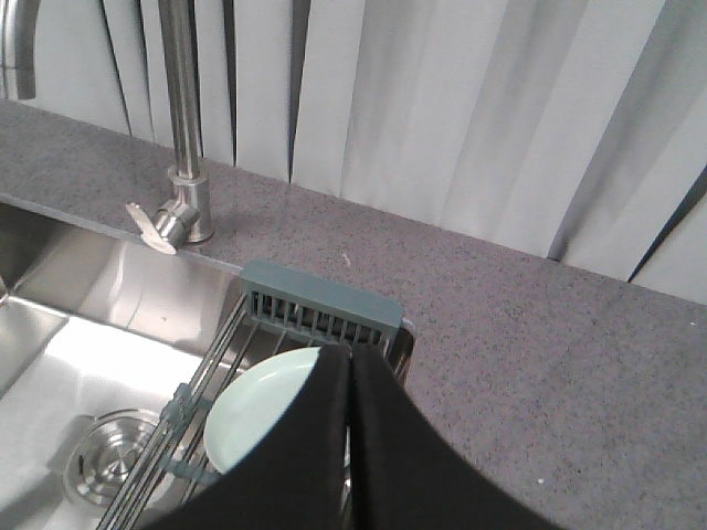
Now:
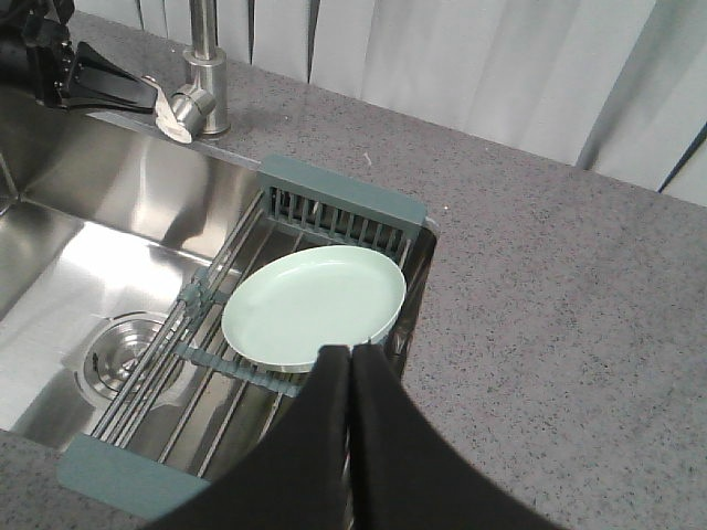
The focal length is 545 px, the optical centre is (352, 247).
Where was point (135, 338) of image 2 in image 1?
[120, 437]
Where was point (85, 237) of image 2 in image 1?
[70, 332]
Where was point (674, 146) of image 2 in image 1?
[638, 241]
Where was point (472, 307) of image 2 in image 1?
[448, 413]
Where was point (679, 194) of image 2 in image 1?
[648, 283]
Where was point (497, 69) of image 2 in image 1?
[467, 171]
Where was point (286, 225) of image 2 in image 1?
[269, 324]
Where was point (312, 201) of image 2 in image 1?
[293, 304]
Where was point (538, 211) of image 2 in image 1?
[511, 307]
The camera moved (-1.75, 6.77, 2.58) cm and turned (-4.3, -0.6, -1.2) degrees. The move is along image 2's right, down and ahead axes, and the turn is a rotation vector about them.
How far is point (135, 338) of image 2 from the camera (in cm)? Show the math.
Match in image 1: (120, 437)
Lens distortion: small
With the camera's turn undone = (120, 437) rotated by (4.3, 0.6, 1.2) degrees = (128, 387)
Parallax in y = 387 - 338 = 49 px
Pixels from centre = 387 - 247 = 140 px
Depth = (focal length * move down - pixels from centre * move ahead) / parallax = (545 * 6.77 - 140 * 2.58) / 49 = (3689.65 - 361.2) / 49 = 3328.45 / 49 = 67.9 cm
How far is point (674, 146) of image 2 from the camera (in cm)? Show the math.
Match in image 1: (638, 241)
Lens distortion: small
With the camera's turn undone = (638, 241) rotated by (4.3, 0.6, 1.2) degrees = (647, 206)
Parallax in y = 206 - 146 = 60 px
Pixels from centre = 206 - 247 = -41 px
Depth = (focal length * move down - pixels from centre * move ahead) / parallax = (545 * 6.77 - (-41) * 2.58) / 60 = (3689.65 - (-105.78)) / 60 = 3795.43 / 60 = 63.3 cm
